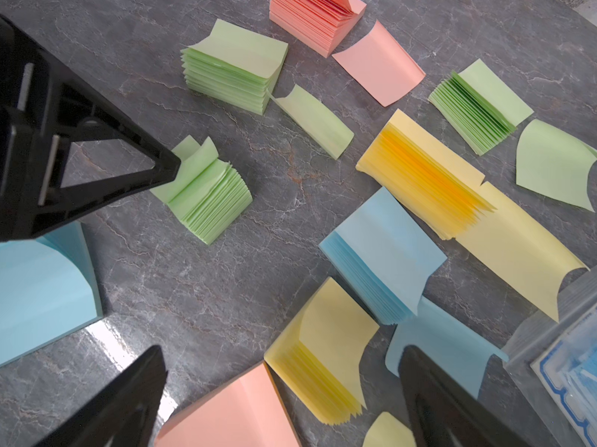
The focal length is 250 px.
Query: Estimate the distance between the camera and pixel (77, 407). In metres, please. A rough figure will do. Digits only.
Result: 0.17
Query: how far away is pixel (228, 397) from the camera in this shot
In metres, please. A rough figure will do. Digits only.
Result: 0.18
Query: Estimate the extra distance from the camera to pixel (245, 160) compared with pixel (150, 303). In metres, please. A rough figure will do. Digits only.
Result: 0.04
Query: Let me know the depth of pixel (18, 396). In metres, please. A rough figure will do. Digits only.
Result: 0.17
Query: What's the distance to pixel (139, 270) from the camera position in metres? A rough figure will do. Digits only.
Result: 0.20
Query: Where along the depth axis is pixel (107, 357), counting from the camera in metres? A rough figure will do. Digits only.
Result: 0.18
Query: how far pixel (107, 357) from pixel (245, 160)
In metres, please. A rough figure will do. Digits only.
Result: 0.19
